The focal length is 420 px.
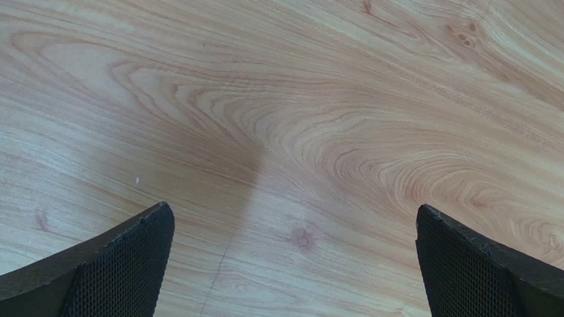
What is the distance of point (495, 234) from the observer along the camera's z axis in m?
0.285

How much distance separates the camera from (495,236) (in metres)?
0.285

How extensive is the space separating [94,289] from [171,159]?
0.425 ft

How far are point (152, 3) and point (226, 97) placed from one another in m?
0.059

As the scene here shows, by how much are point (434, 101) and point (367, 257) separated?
0.108 m

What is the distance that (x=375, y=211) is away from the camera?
0.256 meters

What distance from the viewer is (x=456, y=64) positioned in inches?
10.65

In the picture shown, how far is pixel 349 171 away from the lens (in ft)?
0.818

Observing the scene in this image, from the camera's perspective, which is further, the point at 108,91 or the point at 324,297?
the point at 324,297

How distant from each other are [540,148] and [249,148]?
0.214m

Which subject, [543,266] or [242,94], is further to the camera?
[242,94]

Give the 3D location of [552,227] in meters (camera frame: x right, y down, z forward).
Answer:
(0.199, 0.051, 0.302)

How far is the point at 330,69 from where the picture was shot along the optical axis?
24.4 cm

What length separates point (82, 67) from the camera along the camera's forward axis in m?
0.204

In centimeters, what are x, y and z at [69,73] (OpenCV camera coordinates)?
(-10.1, -4.0, 20.3)

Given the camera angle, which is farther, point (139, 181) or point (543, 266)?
point (139, 181)

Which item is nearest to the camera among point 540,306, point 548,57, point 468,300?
point 540,306

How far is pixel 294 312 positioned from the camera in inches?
9.49

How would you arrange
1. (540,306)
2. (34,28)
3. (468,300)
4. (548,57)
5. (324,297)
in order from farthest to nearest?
(548,57), (324,297), (34,28), (468,300), (540,306)

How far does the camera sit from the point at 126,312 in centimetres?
10.9

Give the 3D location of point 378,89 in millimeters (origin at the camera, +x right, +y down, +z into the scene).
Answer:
(59, -42, 254)

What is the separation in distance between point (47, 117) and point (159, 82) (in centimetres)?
5.4

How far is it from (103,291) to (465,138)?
244 mm
